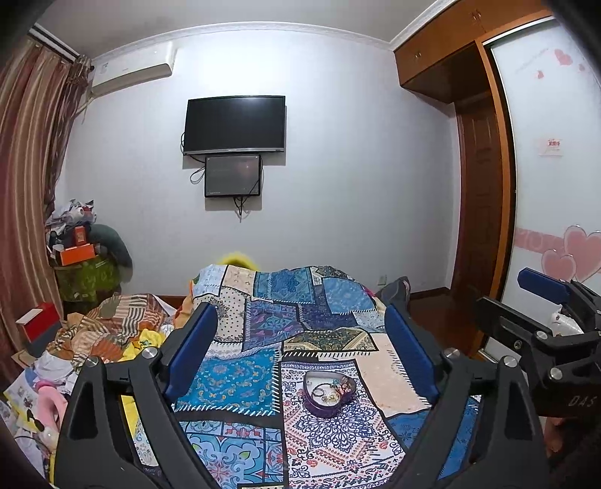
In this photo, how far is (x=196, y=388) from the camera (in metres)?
0.352

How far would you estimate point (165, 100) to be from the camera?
52.83 inches

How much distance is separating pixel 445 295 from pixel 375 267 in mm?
936

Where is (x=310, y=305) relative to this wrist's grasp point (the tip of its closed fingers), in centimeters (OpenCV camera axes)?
(4.0, 22.1, 78.1)

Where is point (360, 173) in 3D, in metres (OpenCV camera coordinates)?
(0.472, -0.542, 1.728)

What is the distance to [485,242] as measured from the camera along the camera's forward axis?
61.03 inches

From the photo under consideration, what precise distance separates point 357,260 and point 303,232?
1.703 ft

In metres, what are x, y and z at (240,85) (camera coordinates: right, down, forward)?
(-0.465, -1.208, 1.437)

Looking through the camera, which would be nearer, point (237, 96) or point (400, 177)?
point (237, 96)

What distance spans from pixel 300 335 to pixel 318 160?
1.372 metres

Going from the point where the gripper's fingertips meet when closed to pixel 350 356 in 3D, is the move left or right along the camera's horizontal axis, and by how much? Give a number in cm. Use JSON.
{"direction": "right", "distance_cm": 11.8}

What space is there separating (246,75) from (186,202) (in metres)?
1.101

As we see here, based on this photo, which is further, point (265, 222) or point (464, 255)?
point (464, 255)

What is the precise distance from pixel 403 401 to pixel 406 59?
7.723ft

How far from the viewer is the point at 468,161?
1693 mm

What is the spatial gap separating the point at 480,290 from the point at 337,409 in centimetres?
198.5

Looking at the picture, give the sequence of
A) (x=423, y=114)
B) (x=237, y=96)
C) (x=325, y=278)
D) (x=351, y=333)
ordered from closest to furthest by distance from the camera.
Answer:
(x=351, y=333) < (x=325, y=278) < (x=237, y=96) < (x=423, y=114)

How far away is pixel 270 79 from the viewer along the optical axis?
1.467 m

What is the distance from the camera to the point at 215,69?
136.5 cm

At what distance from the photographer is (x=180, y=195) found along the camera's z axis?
1.515 m

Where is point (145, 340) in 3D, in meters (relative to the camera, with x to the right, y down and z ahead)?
(-0.524, 0.331, 0.600)

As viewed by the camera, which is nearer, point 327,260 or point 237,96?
point 237,96

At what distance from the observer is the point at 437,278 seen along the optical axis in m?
2.087

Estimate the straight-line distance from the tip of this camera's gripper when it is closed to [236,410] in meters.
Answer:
0.331

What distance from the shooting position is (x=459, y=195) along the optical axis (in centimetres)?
186.9

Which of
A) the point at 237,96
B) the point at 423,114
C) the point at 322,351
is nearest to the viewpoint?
the point at 322,351

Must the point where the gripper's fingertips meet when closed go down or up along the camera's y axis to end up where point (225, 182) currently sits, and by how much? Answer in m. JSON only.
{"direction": "up", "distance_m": 0.441}
